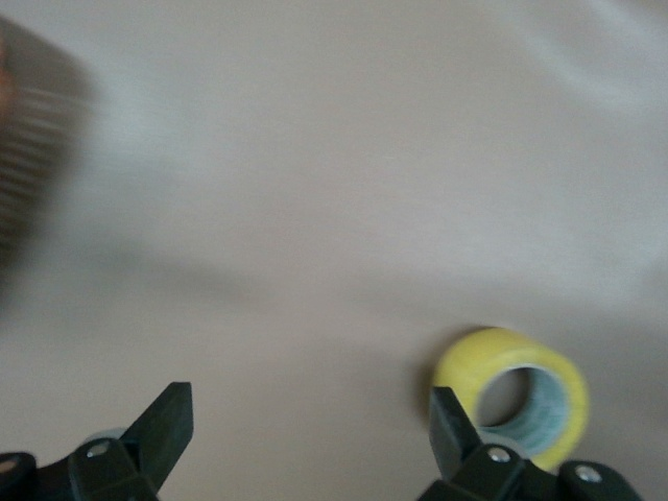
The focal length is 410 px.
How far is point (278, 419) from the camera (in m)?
0.35
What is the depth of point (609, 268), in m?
0.36
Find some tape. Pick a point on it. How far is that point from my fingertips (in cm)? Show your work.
Where the fingertips would meet: pixel (311, 407), depth ≈ 16.4 cm
Tape: pixel (548, 427), depth ≈ 34.4 cm
Ahead = object depth − fingertip depth = 34.4 − 16.4 = 18.0 cm
Right of the fingertips ≈ 19.1 cm
Down from the fingertips ≈ 8.6 cm
Straight-line distance = √(ahead² + right² + down²) = √(18.0² + 19.1² + 8.6²) = 27.6 cm
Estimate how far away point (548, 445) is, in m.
0.34
